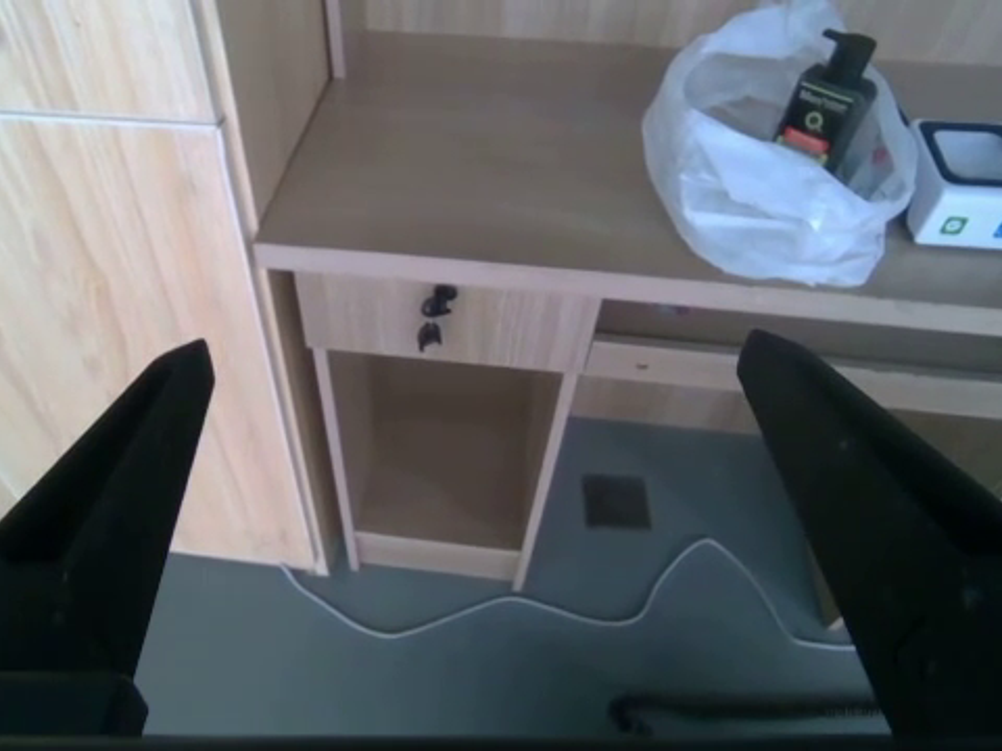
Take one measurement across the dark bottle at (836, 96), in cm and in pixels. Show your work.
Physical size ≈ 6.6 cm
Endpoints: (800, 78), (865, 111)
Apparent size = √((865 - 800)² + (111 - 78)²) = 73 px
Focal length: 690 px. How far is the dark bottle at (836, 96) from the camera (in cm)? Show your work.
Depth = focal length × physical size / apparent size = 690 × 6.6 / 73 = 62.4 cm
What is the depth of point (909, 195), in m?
0.592
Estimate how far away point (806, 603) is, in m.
1.103
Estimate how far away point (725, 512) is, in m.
1.195
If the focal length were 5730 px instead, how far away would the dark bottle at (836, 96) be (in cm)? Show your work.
Depth = focal length × physical size / apparent size = 5730 × 6.6 / 73 = 518.1 cm
